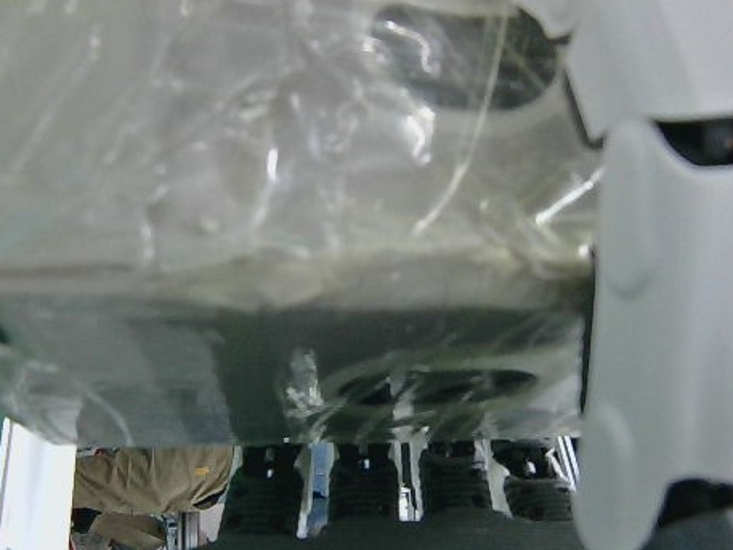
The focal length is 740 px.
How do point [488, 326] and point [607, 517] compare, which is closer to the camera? point [607, 517]
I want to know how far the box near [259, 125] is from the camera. roughly 14.9 cm
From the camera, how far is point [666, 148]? roughly 11.1 cm
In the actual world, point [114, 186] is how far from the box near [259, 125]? roughly 3.0 cm
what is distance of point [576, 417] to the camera roughly 22.1 cm
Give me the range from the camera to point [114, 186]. roughly 14.1 cm
